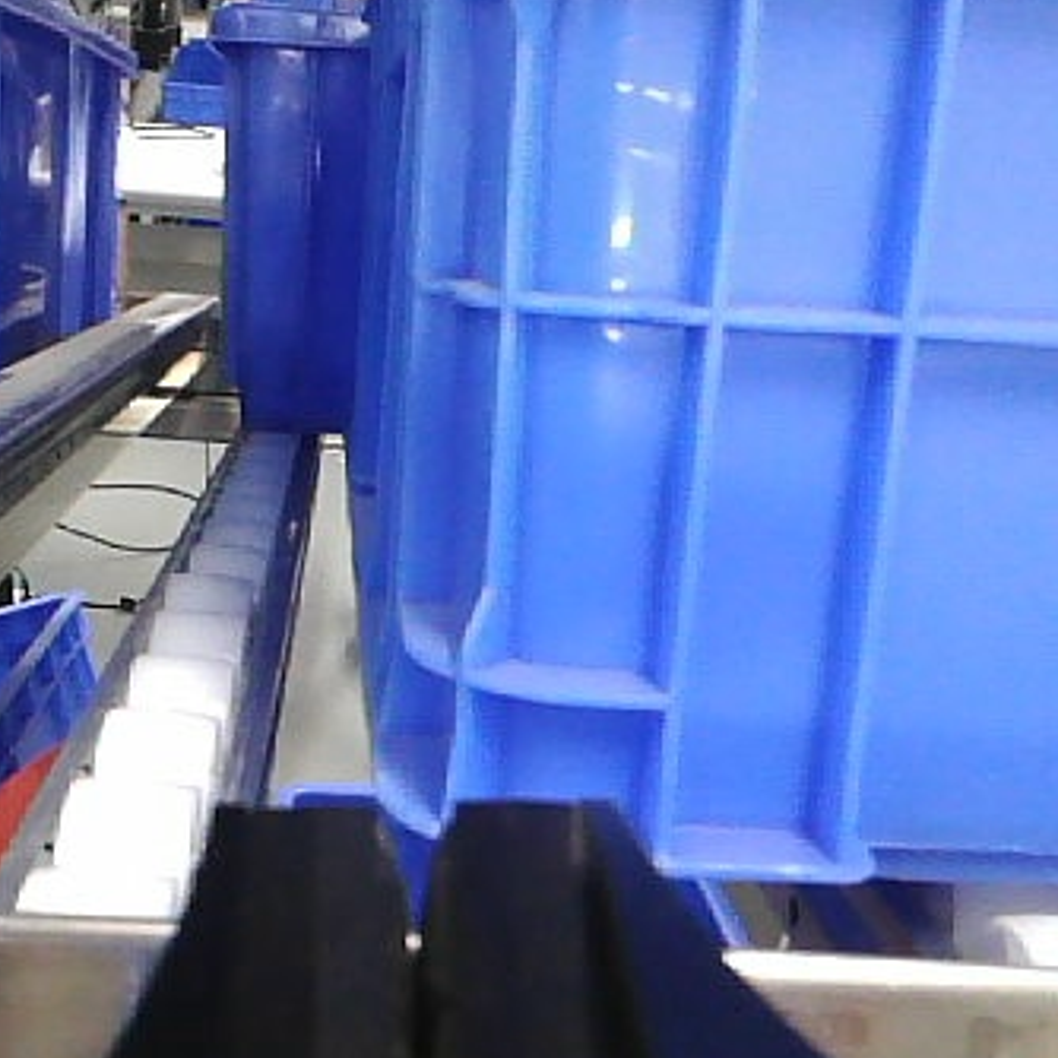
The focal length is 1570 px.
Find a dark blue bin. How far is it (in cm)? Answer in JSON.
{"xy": [296, 61], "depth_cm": 60.9}
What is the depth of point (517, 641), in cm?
25.0
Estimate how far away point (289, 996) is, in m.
0.086
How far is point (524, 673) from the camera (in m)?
0.247
